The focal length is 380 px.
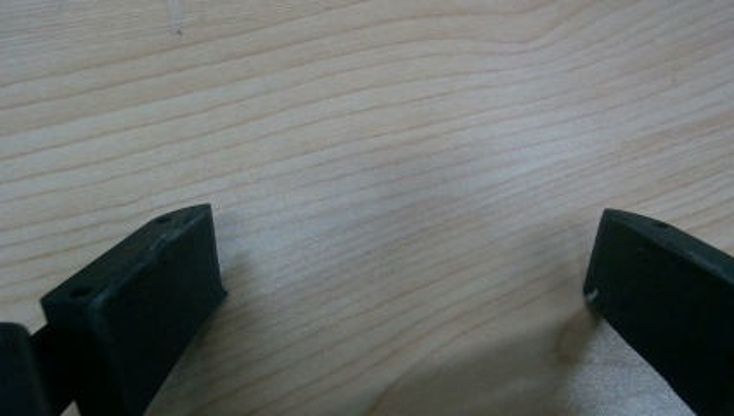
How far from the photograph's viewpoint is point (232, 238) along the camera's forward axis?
0.334 ft

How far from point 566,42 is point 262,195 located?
0.385 ft

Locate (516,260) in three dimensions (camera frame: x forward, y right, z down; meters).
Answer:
(0.100, 0.040, 0.014)

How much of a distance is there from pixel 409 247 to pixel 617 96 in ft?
0.288

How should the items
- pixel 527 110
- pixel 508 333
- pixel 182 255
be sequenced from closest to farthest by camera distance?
pixel 182 255 → pixel 508 333 → pixel 527 110

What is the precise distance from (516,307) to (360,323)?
39 millimetres

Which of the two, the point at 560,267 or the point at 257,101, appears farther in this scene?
the point at 257,101

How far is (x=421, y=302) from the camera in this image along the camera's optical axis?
95mm

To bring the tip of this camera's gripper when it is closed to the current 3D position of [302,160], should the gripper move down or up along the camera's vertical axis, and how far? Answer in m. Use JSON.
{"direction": "up", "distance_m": 0.022}

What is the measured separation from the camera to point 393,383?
8.7cm

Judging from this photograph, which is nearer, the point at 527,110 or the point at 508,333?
the point at 508,333

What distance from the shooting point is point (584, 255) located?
0.329 ft

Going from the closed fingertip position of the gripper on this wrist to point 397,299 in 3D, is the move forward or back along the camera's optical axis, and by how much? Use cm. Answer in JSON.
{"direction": "back", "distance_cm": 1.8}

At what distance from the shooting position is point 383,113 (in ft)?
0.390

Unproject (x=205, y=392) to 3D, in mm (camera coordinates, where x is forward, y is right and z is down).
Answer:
(86, -38, 43)

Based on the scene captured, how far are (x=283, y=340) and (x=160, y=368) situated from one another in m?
0.030

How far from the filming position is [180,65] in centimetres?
12.7

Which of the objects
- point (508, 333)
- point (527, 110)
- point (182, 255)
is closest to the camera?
point (182, 255)

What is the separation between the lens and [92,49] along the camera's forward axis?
0.129 m

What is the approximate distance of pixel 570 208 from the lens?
10.6 centimetres

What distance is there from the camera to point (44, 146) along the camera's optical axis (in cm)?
11.3

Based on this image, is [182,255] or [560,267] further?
[560,267]

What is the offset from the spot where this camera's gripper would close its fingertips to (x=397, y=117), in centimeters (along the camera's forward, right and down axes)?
(0.5, 0.0, -3.6)

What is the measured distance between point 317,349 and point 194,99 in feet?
0.286

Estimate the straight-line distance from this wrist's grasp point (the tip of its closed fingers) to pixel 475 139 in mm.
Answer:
37

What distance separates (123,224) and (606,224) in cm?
12.0

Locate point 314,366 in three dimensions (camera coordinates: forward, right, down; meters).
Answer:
(0.089, -0.013, 0.037)
